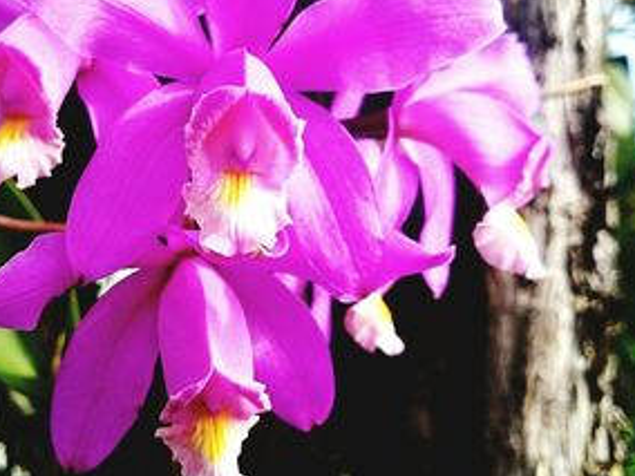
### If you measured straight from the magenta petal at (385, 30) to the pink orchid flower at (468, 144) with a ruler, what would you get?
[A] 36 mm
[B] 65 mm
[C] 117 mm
B

